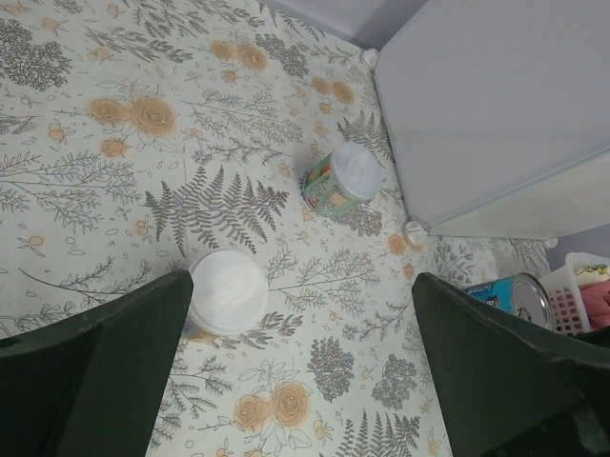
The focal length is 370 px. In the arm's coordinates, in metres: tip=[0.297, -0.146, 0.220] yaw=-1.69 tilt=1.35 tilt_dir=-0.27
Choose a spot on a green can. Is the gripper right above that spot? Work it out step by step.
Green can: pixel (346, 178)
Spot straight below the gripper: (168, 343)
Offset right in the picture: about 0.141 m
Offset up in the picture: about 0.170 m
Picture right, in the arm's axes = (cos(yaw), sin(yaw)) = (cos(-1.69), sin(-1.69)) = (-0.119, -0.993)
Picture up, in the arm's axes = (-sin(yaw), cos(yaw)) = (0.993, -0.119)
Move = offset right * picture right + offset up * picture up = 0.141 * (-0.119, -0.993) + 0.170 * (0.993, -0.119) = (0.152, -0.160) m
Target = tip + move = (0.297, -0.146) + (0.152, -0.160) = (0.449, -0.306) m
Distance to move = sqrt(0.152^2 + (-0.160)^2) = 0.221 m
Lined up (within 0.02 m)? 0.221 >= 0.02, so no
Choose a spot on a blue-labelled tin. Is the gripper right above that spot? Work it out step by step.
Blue-labelled tin: pixel (519, 295)
Spot straight below the gripper: (168, 343)
Offset right in the picture: about 0.358 m
Offset up in the picture: about 0.065 m
Picture right, in the arm's axes = (cos(yaw), sin(yaw)) = (cos(-1.69), sin(-1.69)) = (-0.119, -0.993)
Picture up, in the arm's axes = (-sin(yaw), cos(yaw)) = (0.993, -0.119)
Move = offset right * picture right + offset up * picture up = 0.358 * (-0.119, -0.993) + 0.065 * (0.993, -0.119) = (0.022, -0.363) m
Target = tip + move = (0.297, -0.146) + (0.022, -0.363) = (0.319, -0.509) m
Distance to move = sqrt(0.022^2 + (-0.363)^2) = 0.364 m
Lined up (within 0.02 m)? 0.364 >= 0.02, so no
